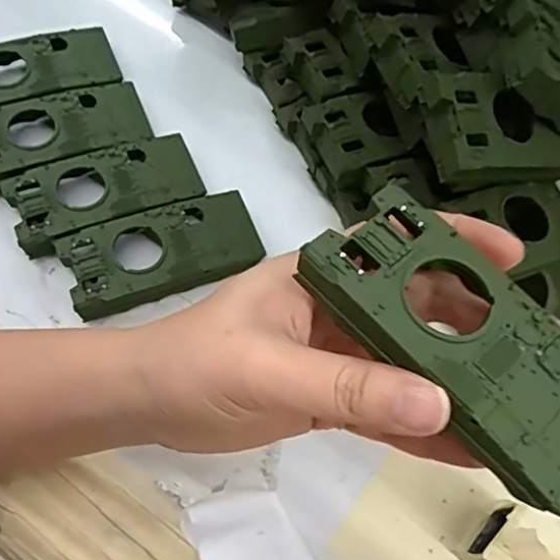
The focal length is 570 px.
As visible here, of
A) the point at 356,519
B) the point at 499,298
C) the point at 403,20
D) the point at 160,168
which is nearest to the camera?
the point at 499,298

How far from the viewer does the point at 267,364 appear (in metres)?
0.169

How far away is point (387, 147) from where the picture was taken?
0.319 metres

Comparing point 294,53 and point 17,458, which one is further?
point 294,53

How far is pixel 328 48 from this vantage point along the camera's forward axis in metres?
0.346

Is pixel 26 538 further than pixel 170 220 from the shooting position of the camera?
No

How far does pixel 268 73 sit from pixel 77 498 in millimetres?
265

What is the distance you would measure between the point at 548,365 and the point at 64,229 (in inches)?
9.72

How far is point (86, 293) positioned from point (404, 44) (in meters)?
0.199

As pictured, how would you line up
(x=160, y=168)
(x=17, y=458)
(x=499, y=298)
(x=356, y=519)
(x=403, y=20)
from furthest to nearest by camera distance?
(x=160, y=168) > (x=403, y=20) > (x=356, y=519) > (x=17, y=458) > (x=499, y=298)

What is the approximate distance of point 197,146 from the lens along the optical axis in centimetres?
35.4

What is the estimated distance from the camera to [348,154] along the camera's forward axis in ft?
1.031

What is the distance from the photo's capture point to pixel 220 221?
32.6cm

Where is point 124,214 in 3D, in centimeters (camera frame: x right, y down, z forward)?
(-8.5, -3.4, 32.0)

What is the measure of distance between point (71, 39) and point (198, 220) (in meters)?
0.153

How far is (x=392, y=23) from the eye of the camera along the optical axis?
11.67 inches

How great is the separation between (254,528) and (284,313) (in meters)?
0.119

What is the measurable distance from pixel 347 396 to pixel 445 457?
6.0cm

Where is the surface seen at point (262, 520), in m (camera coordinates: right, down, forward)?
(-0.008, 0.111, 0.252)

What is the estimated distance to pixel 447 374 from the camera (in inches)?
6.33

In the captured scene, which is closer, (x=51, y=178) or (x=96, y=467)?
(x=96, y=467)

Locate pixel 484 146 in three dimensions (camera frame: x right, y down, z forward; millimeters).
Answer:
(90, -58, 268)

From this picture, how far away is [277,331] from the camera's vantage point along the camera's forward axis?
18.6 centimetres
